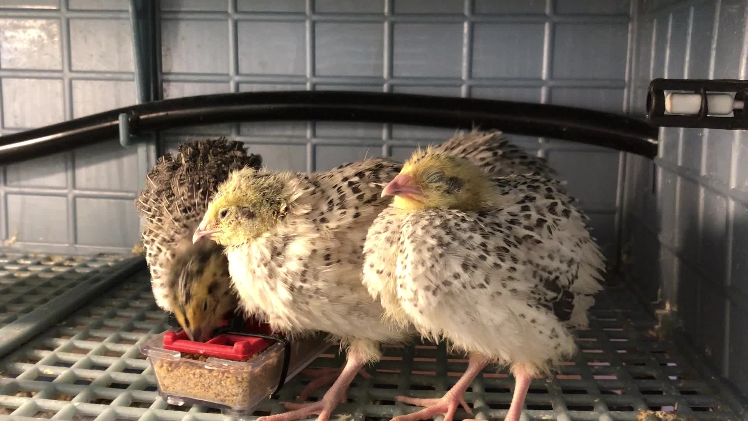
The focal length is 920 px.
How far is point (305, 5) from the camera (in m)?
0.57
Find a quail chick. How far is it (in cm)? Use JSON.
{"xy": [176, 226], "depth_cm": 43.8}
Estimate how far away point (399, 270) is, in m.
0.37
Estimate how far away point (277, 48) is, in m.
0.58
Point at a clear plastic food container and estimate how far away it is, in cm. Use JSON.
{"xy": [226, 367], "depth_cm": 38.5}
